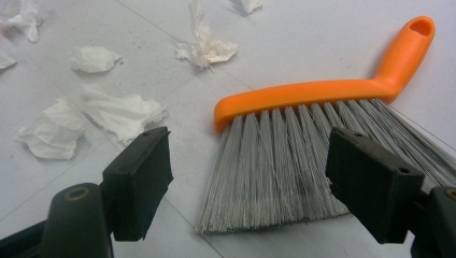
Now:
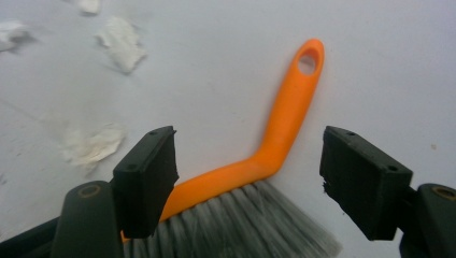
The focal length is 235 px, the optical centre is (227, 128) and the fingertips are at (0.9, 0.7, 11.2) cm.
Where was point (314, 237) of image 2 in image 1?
[446, 159]
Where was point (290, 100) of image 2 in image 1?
[406, 48]
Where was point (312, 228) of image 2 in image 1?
[440, 151]
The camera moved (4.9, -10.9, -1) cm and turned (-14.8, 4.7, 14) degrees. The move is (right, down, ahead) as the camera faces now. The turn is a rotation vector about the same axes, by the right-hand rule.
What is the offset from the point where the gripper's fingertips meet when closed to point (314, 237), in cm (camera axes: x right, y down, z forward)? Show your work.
Match in image 1: (446, 159)
Lens distortion: small
With the camera's turn undone = (446, 159) rotated by (14.8, -4.7, -14) degrees = (412, 49)
Disparity in y = 49 − 237 = -188 px
Pixels from centre = 49 − 128 = -79 px
Depth = (focal length × move down − pixels from centre × move ahead) ÷ disparity = (235 × (-10.9) − (-79) × (-1)) ÷ (-188) = (-2561.5 − 79) ÷ (-188) = -2640.5 ÷ (-188) = 14.0 cm
Right of the camera = (x − centre x) × depth ÷ focal length = (314 − 227) × 14.0 ÷ 235 = 5.2 cm
Down from the camera = (y − centre y) × depth ÷ focal length = (237 − 128) × 14.0 ÷ 235 = 6.5 cm
Offset = (right, down, depth) − fingertips = (5.2, 6.5, 14.0) − (0.9, 0.7, 11.2) = (4.3, 5.8, 2.8) cm
If I closed now, would that point be between the fingertips? no
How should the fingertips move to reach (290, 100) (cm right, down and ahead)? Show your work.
Match in image 1: (406, 48)
Lens distortion: small
With the camera's turn undone = (406, 48) rotated by (14.8, -4.7, -14) degrees = (368, -66)
Disparity in y = -66 − 100 = -166 px
Pixels from centre = -66 − 128 = -194 px
Depth = (focal length × move down − pixels from centre × move ahead) ÷ disparity = (235 × (-10.9) − (-194) × (-1)) ÷ (-166) = (-2561.5 − 194) ÷ (-166) = -2755.5 ÷ (-166) = 16.6 cm
Right of the camera = (x − centre x) × depth ÷ focal length = (290 − 227) × 16.6 ÷ 235 = 4.5 cm
Down from the camera = (y − centre y) × depth ÷ focal length = (100 − 128) × 16.6 ÷ 235 = -2.0 cm
Offset = (right, down, depth) − fingertips = (4.5, -2.0, 16.6) − (0.9, 0.7, 11.2) = (3.6, -2.7, 5.4) cm
If I closed now, would that point be between the fingertips? no
